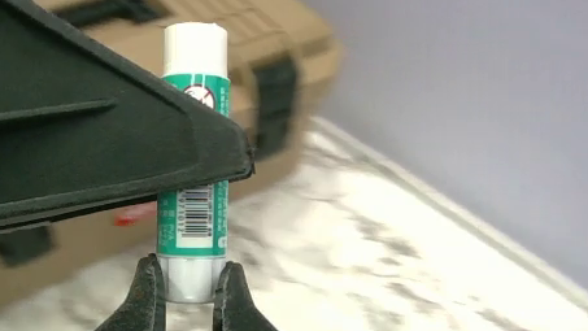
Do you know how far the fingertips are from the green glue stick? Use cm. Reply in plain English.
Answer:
It's 2.3 cm.
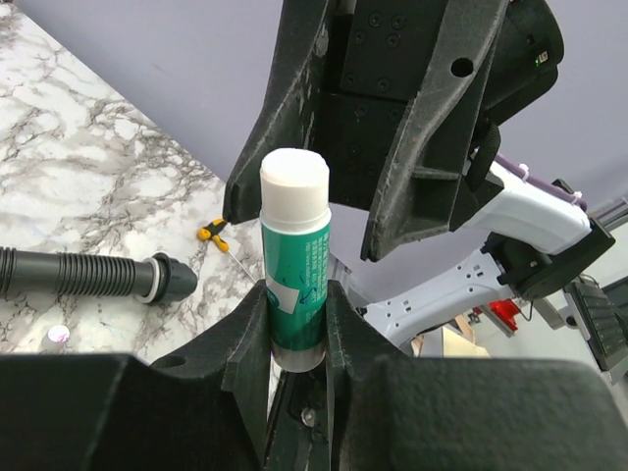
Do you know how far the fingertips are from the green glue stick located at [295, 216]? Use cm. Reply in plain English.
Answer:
It's 5.8 cm.
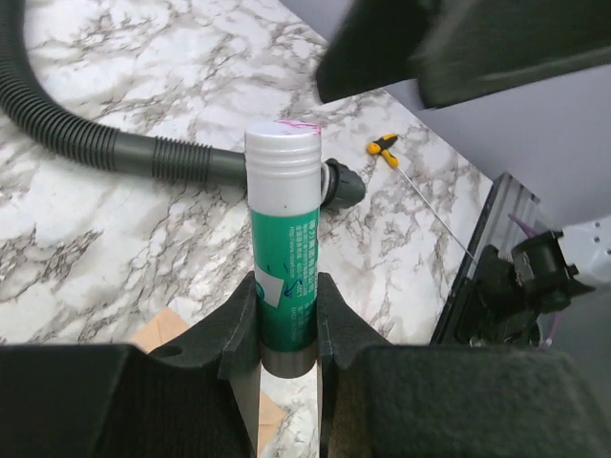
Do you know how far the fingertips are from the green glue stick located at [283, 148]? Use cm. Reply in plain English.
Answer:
It's 7.1 cm.
